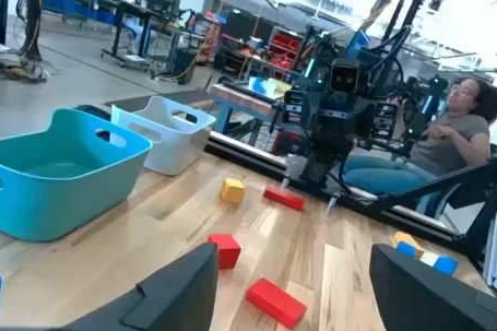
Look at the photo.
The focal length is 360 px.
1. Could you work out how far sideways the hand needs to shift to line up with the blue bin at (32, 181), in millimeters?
Left: 211 mm.
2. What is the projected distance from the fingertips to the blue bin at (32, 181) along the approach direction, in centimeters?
18.7 cm.
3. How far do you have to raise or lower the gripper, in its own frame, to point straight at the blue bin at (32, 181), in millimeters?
Down: 32 mm.
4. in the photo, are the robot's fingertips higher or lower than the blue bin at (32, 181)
Lower.
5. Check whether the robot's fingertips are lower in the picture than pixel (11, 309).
No.
